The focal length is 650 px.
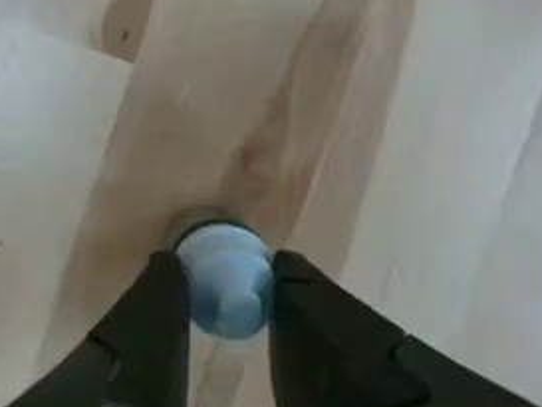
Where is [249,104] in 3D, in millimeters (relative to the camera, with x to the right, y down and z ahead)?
(-5, -21, 136)

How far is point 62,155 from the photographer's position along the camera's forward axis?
127 millimetres

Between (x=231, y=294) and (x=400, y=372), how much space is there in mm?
34

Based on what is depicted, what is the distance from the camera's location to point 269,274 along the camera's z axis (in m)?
0.10

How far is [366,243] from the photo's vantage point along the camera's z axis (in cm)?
14.7

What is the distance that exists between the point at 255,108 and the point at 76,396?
0.283 feet

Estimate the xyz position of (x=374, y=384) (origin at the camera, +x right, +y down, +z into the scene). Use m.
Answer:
(0.010, 0.018, 0.069)

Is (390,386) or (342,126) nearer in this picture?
(390,386)

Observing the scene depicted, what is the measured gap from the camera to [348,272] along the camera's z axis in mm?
147

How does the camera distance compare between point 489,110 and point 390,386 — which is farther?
point 489,110

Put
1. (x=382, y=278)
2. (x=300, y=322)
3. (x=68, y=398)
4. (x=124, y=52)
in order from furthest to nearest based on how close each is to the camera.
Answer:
(x=382, y=278) → (x=124, y=52) → (x=300, y=322) → (x=68, y=398)

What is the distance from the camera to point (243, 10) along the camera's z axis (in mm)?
133

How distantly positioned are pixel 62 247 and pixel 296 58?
0.06 m

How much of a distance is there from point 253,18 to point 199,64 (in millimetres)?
15

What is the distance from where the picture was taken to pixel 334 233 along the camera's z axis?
0.475 feet

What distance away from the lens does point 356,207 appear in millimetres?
145

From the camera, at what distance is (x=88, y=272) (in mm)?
132
